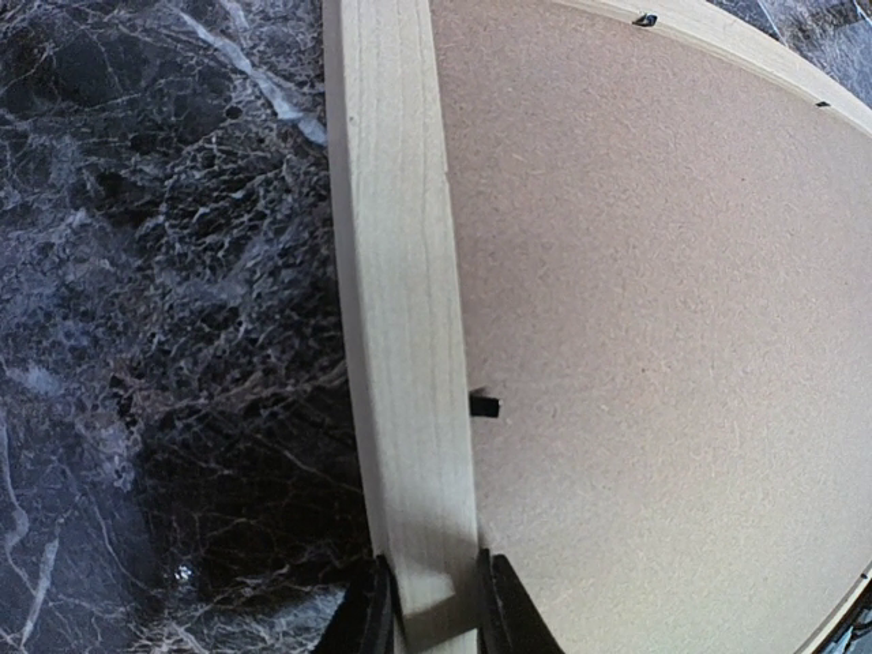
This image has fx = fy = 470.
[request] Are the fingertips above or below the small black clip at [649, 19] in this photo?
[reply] Below.
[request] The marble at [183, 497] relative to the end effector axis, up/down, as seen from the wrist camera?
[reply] 1.4 cm up.
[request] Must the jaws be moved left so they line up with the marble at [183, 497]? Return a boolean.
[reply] True
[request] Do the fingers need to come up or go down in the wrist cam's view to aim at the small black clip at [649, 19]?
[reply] Up.
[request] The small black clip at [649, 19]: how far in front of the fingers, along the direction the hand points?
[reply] 8.4 cm.
